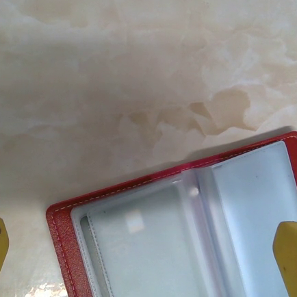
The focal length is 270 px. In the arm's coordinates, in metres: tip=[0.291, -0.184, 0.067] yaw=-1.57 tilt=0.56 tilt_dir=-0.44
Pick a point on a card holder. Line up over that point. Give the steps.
Card holder: pixel (232, 202)
Going straight down, the gripper lands at: (114, 202)
Gap right in the image ≈ 0.069 m
Gap up in the image ≈ -0.002 m
Image right, in the arm's axes = (cos(yaw), sin(yaw)) = (cos(-1.57), sin(-1.57)) = (0.001, -1.000)
Image up, in the arm's axes = (-sin(yaw), cos(yaw)) = (1.000, 0.001)
Move = gap right × image right + gap up × image up = 0.069 × (0.001, -1.000) + (-0.002) × (1.000, 0.001) = (-0.002, -0.069) m
New position = tip + move = (0.291, -0.184) + (-0.002, -0.069) = (0.289, -0.253) m
Length of the move = √((-0.002)² + (-0.069)²) = 0.069 m
Lined up to begin with (within 0.02 m)? 0.069 ≥ 0.02, so no
